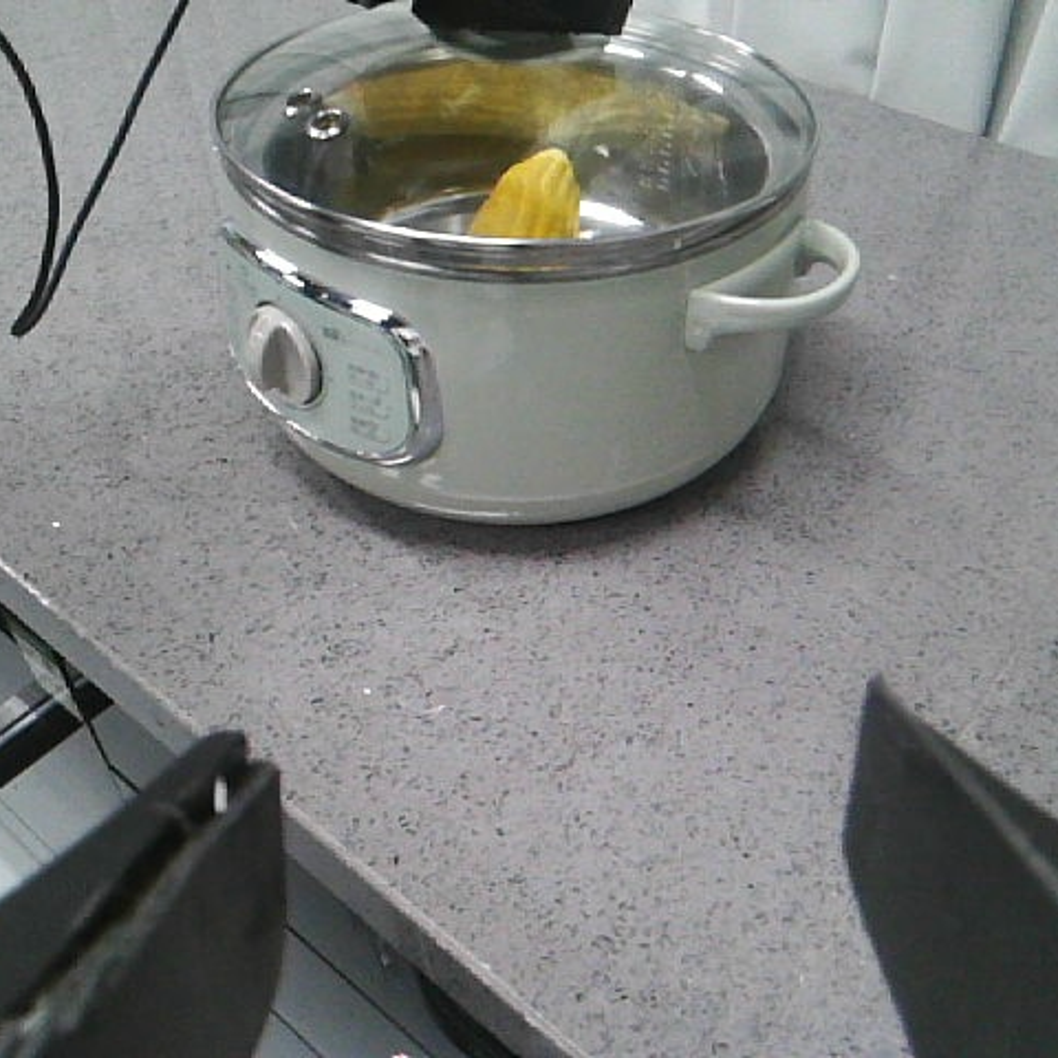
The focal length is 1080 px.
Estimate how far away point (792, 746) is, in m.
0.39
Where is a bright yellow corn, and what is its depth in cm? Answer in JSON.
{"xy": [532, 203], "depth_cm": 48.8}
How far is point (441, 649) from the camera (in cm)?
41.5
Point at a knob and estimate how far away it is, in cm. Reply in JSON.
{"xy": [283, 358], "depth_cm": 40.1}
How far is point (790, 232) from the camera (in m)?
0.40
